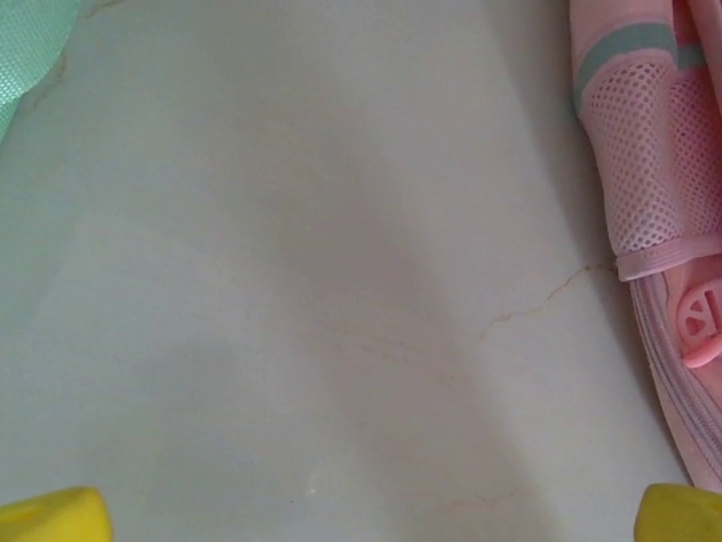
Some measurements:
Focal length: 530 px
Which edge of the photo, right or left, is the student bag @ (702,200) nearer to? right
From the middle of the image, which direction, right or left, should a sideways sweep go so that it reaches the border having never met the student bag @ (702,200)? left
